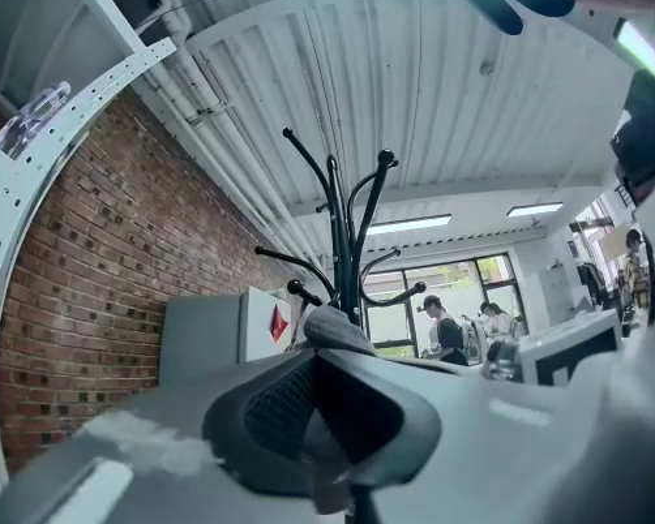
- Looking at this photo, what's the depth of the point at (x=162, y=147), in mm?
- 864 mm
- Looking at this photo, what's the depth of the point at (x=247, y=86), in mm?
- 1017 mm
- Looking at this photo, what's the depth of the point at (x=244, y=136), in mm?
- 1393 mm
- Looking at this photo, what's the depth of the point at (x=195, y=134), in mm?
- 923 mm
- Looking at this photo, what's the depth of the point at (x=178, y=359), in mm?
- 720 mm
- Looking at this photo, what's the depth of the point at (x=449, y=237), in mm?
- 3500 mm
